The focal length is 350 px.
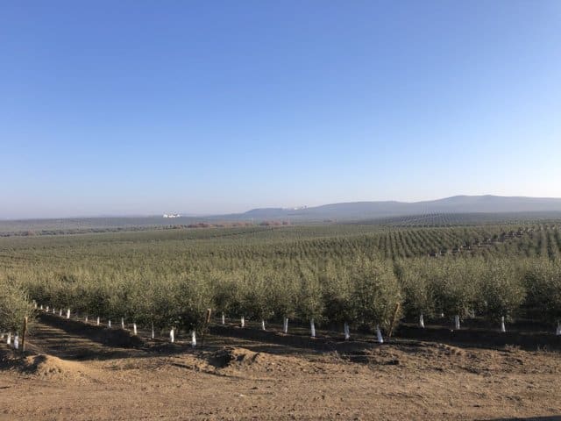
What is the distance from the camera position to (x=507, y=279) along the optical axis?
2409 cm

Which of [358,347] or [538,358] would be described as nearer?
[538,358]

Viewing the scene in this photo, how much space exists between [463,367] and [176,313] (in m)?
16.6

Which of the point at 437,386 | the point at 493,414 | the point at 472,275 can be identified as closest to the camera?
the point at 493,414

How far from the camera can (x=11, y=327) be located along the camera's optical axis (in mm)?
23984

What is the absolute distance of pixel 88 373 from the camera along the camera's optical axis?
15.4 meters

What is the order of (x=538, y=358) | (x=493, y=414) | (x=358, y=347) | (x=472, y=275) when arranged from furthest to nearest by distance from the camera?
1. (x=472, y=275)
2. (x=358, y=347)
3. (x=538, y=358)
4. (x=493, y=414)

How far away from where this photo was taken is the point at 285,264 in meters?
58.1

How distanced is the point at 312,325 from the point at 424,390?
525 inches

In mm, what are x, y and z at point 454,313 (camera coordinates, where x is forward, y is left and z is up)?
(24750, -12370, -7323)

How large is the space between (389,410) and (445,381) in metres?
3.68

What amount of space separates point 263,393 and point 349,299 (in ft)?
39.0

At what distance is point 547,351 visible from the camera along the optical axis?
17422mm

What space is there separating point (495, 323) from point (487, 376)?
13899mm

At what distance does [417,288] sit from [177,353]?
17.1 m

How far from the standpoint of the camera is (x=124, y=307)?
27938 millimetres

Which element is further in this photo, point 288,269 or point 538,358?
point 288,269

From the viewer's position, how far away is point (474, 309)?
2545cm

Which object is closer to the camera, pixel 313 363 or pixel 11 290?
pixel 313 363

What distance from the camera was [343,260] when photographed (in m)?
58.8

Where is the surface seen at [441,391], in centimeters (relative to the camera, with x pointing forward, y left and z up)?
(1134, -524, -590)

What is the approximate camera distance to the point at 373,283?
21.9m

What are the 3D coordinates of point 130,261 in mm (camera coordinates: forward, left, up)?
(75688, 32684, -11149)
